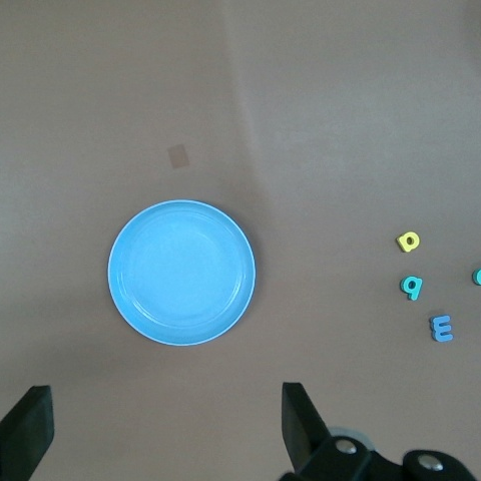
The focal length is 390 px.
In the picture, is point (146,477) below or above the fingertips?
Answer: Below.
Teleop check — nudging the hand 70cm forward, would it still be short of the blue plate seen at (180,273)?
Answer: No.
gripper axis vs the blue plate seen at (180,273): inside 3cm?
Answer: Yes.
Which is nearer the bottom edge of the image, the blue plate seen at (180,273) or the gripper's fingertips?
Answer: The gripper's fingertips.
